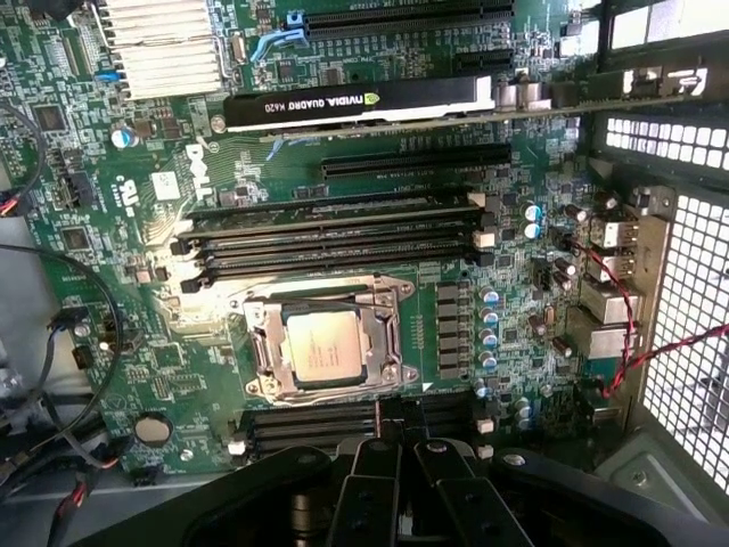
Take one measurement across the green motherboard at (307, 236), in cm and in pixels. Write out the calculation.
Real size ≈ 26.8 cm
Opposite edges: (33, 236), (546, 236)
Size in pixels = 546 − 33 = 513 px
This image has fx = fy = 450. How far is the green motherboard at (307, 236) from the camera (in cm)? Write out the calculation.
Depth = focal length × real size ÷ size in pixels = 450 × 26.8 ÷ 513 = 23.5 cm
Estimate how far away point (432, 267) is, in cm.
24.2
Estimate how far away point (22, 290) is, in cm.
25.8
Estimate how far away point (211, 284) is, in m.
0.230
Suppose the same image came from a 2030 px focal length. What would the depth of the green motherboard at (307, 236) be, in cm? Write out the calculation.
Depth = focal length × real size ÷ size in pixels = 2030 × 26.8 ÷ 513 = 106.1 cm
